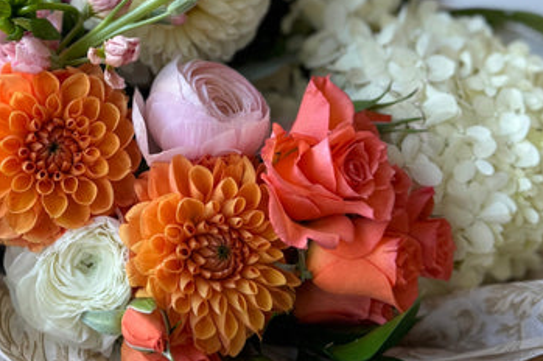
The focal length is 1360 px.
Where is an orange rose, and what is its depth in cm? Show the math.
Position in the image: (325, 170)
Endpoints: (318, 243), (336, 86)
Span in the image = √((336 - 318)² + (243 - 86)²) = 158 px
True span ≈ 8.0 cm
Distance from the camera = focal length · true span / span in the image = 1360 · 8.0 / 158 = 68.9 cm
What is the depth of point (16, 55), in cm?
70.3
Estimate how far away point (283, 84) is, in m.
0.81
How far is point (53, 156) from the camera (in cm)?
70.1
